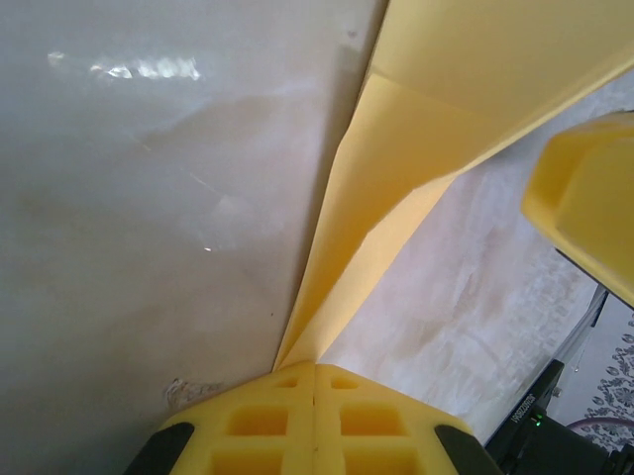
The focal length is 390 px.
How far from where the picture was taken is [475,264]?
0.480ft

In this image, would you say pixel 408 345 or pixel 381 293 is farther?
pixel 408 345

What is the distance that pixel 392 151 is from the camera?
7.8 cm

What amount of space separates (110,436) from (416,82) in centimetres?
8.1

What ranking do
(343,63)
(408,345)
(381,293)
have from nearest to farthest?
(343,63), (381,293), (408,345)

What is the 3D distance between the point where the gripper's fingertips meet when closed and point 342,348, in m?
0.012

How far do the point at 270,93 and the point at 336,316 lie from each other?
0.172 feet

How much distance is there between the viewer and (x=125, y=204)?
5.0cm

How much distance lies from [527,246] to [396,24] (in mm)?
152

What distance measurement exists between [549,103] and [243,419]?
7.4cm

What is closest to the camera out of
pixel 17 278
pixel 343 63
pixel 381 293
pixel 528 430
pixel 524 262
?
pixel 17 278

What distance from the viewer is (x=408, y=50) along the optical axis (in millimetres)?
72

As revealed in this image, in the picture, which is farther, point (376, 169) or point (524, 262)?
point (524, 262)

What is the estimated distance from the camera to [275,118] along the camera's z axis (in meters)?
0.062

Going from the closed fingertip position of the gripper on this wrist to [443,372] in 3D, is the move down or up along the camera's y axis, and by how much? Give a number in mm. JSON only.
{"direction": "down", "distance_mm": 22}

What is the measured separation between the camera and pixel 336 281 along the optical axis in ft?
0.277

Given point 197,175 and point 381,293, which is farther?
point 381,293

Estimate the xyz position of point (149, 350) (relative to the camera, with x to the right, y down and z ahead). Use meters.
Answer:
(-0.025, 0.017, 0.061)

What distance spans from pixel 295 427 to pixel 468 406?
0.616 feet

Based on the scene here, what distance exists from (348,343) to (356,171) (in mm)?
48

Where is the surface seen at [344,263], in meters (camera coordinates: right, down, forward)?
(0.007, 0.005, 0.083)

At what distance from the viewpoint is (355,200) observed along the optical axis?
7.9cm

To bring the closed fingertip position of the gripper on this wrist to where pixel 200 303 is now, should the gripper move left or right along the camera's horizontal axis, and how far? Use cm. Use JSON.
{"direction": "left", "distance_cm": 1.9}

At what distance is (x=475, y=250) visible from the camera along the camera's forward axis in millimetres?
141

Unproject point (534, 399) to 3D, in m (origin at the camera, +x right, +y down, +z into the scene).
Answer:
(0.190, 0.135, 0.327)

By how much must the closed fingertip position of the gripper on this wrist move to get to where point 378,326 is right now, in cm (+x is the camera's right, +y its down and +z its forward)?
(1.9, -1.0, 1.7)

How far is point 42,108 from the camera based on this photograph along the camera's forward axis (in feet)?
0.134
